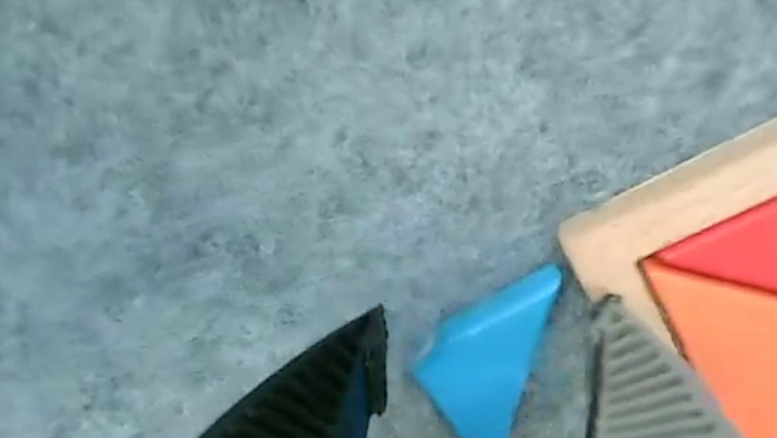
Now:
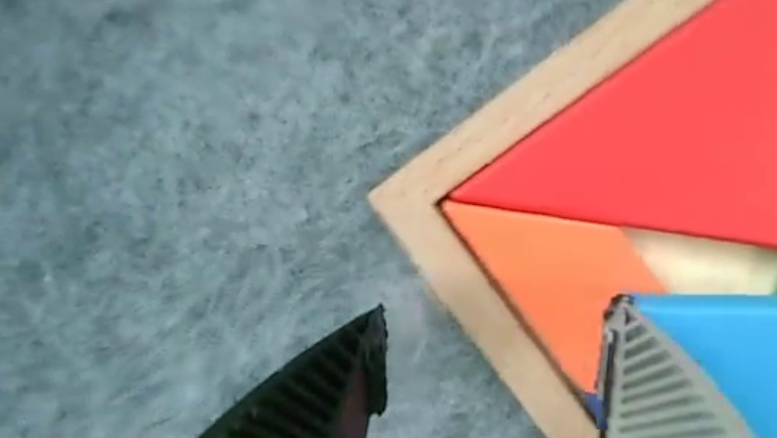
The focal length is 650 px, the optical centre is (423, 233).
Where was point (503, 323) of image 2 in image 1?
hidden
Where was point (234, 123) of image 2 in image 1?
[403, 139]
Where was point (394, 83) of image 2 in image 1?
[606, 115]
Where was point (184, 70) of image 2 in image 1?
[346, 68]
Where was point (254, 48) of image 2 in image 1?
[444, 53]
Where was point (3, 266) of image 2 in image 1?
[69, 277]
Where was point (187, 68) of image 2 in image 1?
[350, 67]
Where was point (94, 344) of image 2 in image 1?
[185, 365]
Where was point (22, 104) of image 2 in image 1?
[110, 85]
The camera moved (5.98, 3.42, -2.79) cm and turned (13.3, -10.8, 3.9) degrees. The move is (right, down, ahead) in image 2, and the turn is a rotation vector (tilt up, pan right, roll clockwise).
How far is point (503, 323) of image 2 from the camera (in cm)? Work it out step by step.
In image 1: hidden, so can't triangulate
Depth ≈ 13.7 cm
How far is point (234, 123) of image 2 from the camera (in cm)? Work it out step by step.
In image 1: (403, 139)
Lens distortion: small
Without the rotation = (403, 139) rotated by (-13.3, 10.8, -3.9) degrees = (525, 288)
Disparity in x = 525 - 234 = 291 px
Pixels from centre = 525 - 423 = 102 px
Depth = (focal length × move right - pixels from centre × move ahead) / disparity = (650 × 5.98 - 102 × (-2.79)) / 291 = (3887 - (-284.58)) / 291 = 4171.58 / 291 = 14.3 cm
